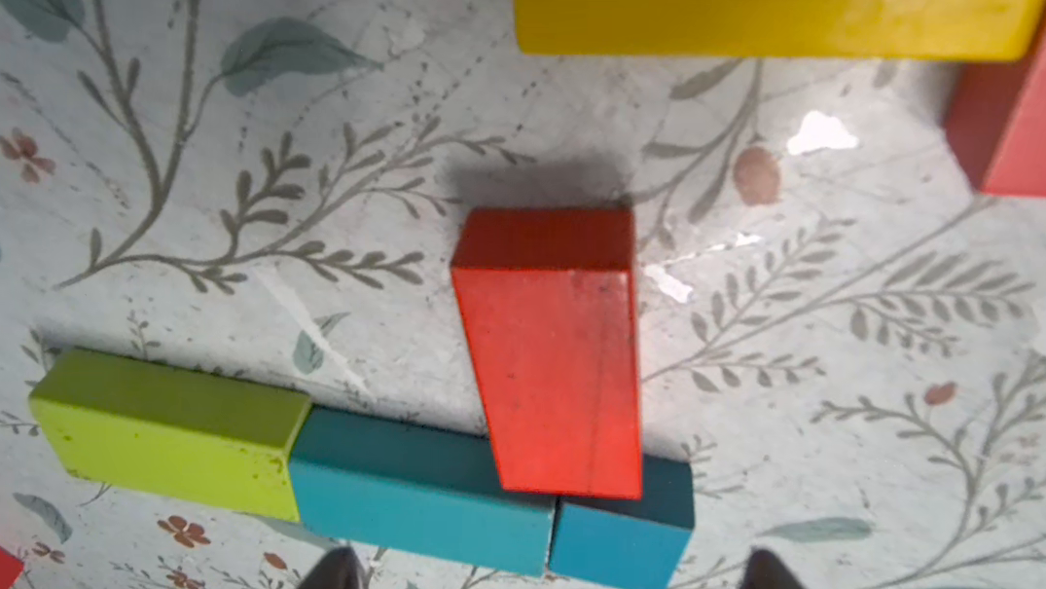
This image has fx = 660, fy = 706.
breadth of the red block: 1.2 inches
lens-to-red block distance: 4.6 inches
